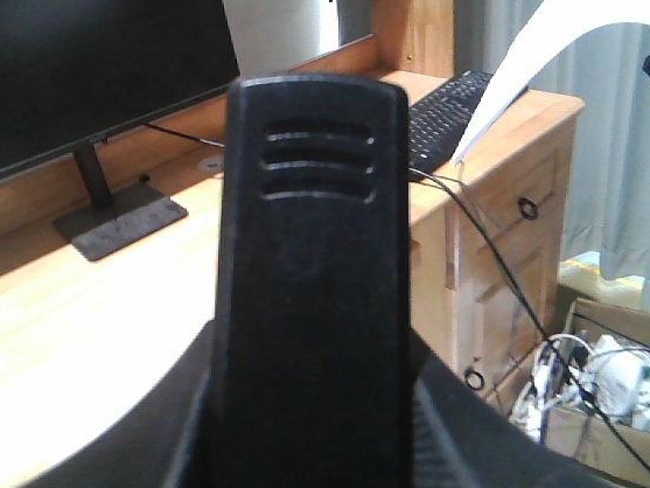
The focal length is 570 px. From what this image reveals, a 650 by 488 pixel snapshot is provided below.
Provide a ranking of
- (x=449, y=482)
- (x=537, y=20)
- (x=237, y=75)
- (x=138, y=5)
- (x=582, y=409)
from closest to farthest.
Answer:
(x=449, y=482) < (x=537, y=20) < (x=138, y=5) < (x=237, y=75) < (x=582, y=409)

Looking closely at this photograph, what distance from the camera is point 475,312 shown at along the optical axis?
117.9cm

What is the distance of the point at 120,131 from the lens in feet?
2.92

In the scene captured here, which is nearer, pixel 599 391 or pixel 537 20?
pixel 537 20

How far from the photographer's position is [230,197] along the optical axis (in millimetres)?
97

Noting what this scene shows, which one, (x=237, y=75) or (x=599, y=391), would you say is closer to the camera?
(x=237, y=75)

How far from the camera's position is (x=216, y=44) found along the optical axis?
95.0cm

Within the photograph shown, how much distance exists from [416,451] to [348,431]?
1.3 centimetres

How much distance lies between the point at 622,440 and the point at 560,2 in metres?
1.08

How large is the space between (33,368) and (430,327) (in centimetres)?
69.0

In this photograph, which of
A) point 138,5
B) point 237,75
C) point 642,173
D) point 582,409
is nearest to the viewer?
point 138,5

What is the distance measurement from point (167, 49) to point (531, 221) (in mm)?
777

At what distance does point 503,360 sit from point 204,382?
133.9 cm

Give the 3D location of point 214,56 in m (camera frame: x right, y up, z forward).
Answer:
(-0.187, 0.316, 0.955)

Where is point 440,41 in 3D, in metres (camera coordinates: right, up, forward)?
(0.266, 0.468, 1.326)

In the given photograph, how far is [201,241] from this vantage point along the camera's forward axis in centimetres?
89.4

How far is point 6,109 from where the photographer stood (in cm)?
77.2

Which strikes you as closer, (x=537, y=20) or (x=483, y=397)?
(x=537, y=20)

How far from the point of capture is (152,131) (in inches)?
44.14

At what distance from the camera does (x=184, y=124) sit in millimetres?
1163

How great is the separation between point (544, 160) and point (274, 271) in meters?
1.12

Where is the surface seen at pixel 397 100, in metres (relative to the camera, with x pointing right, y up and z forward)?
(0.013, 0.025, 0.101)

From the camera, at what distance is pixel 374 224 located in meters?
0.10
